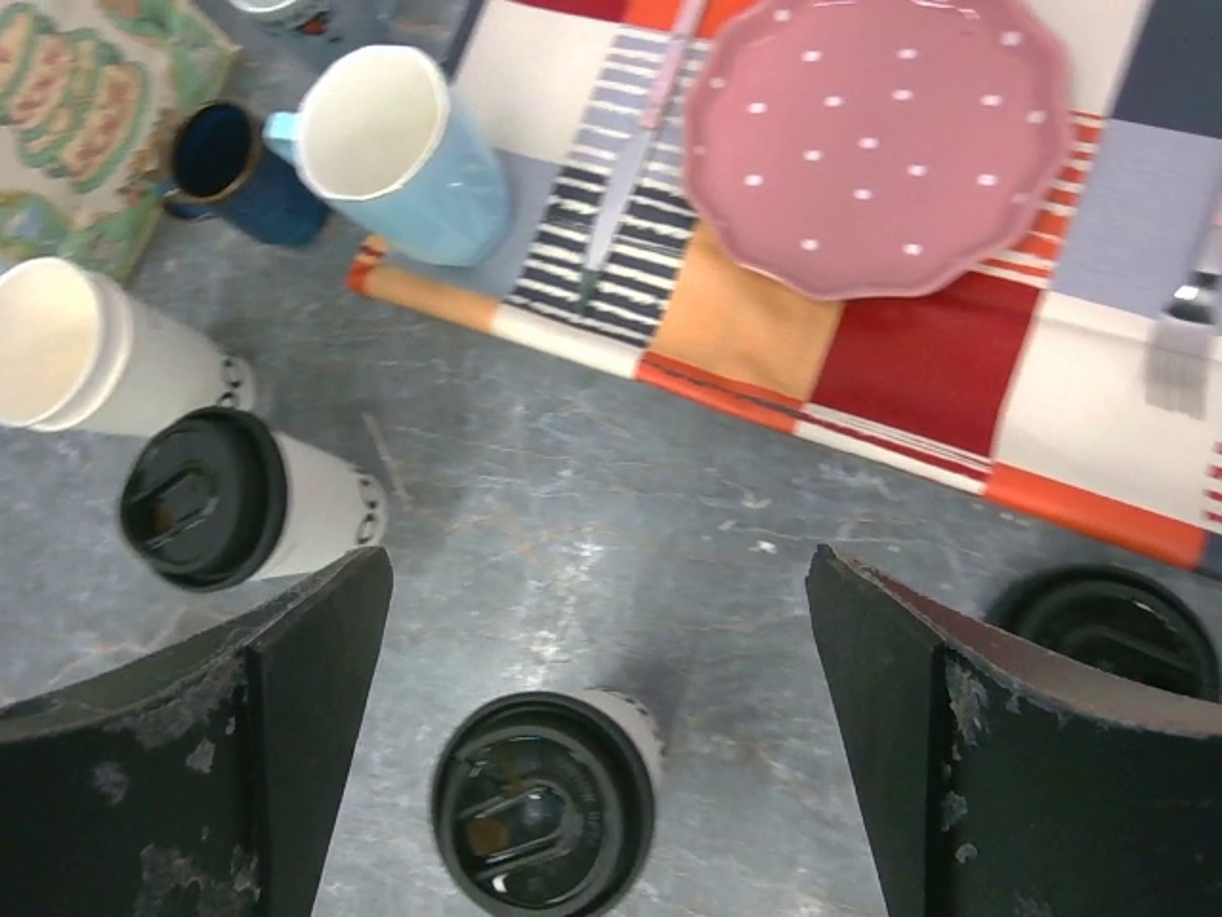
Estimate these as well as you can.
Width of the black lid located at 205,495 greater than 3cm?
yes
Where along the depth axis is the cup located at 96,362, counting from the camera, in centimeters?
36.5cm
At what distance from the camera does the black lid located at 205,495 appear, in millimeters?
337mm
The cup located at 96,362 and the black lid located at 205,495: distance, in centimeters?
9.9cm
